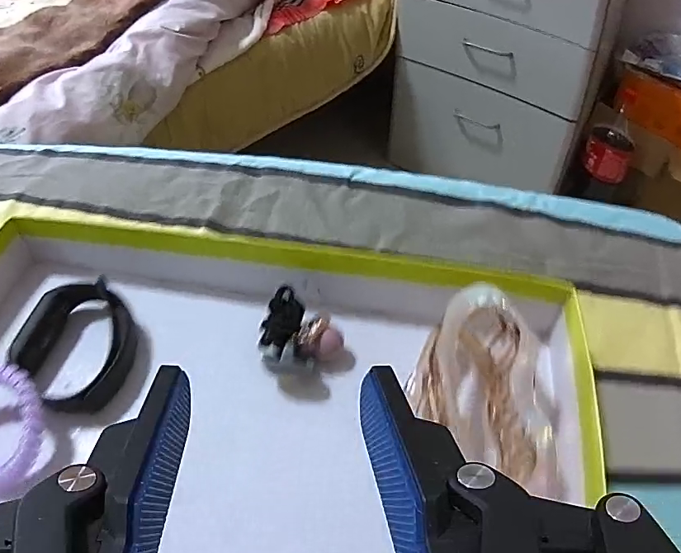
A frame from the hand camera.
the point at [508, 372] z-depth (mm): 177
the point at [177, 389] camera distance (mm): 107
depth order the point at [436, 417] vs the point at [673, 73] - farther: point at [673, 73]
